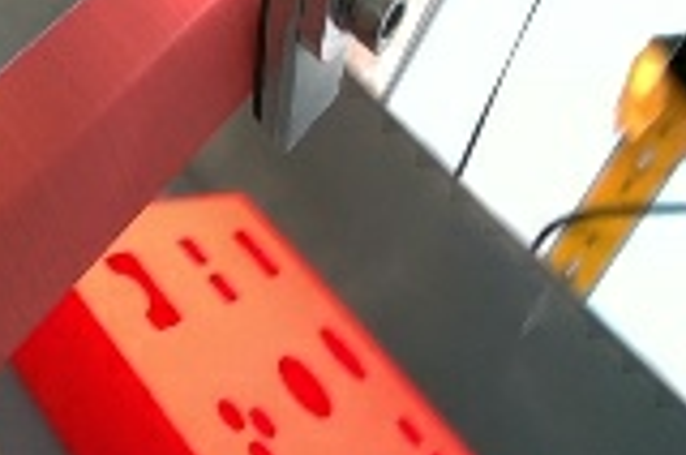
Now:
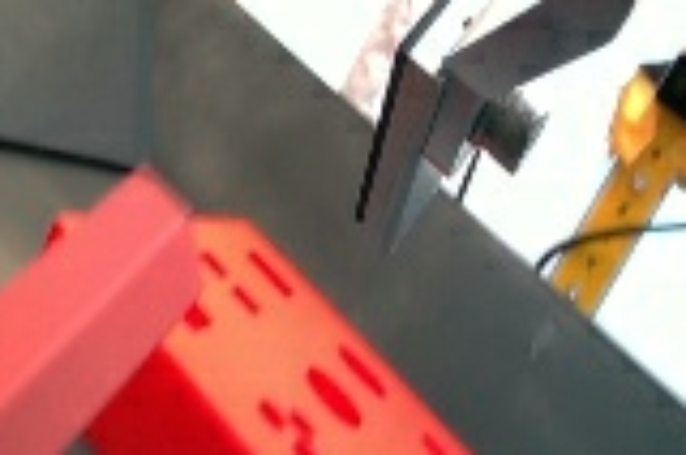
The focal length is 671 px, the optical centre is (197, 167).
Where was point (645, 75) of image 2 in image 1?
[657, 47]
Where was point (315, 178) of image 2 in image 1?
[313, 147]
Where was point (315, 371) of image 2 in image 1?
[288, 359]
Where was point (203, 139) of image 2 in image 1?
hidden
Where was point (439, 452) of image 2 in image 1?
[415, 435]
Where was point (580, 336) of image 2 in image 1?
[572, 317]
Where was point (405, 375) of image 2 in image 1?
[396, 347]
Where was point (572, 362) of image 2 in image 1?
[562, 343]
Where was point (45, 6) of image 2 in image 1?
out of view
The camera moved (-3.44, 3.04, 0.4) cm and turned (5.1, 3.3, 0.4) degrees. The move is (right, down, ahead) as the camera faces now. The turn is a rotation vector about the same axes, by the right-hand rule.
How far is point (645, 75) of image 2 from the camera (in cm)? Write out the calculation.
Same point in image 1: (657, 47)
Lens distortion: small, but non-square pixels can throw off triangulation
Depth ≈ 52.6 cm
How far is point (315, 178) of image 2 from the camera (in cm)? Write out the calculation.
Same point in image 1: (313, 147)
Lens distortion: small
Without the rotation = (313, 147) rotated by (-5.1, -3.3, -0.4) degrees = (274, 206)
Shift in x = 274 − 315 = -41 px
Pixels from centre = 274 − 197 = 77 px
Depth = (focal length × move right − pixels from centre × move ahead) ÷ shift = (671 × (-3.44) − 77 × 0.4) ÷ (-41) = (-2308.24 − 30.8) ÷ (-41) = -2339.04 ÷ (-41) = 57.0 cm
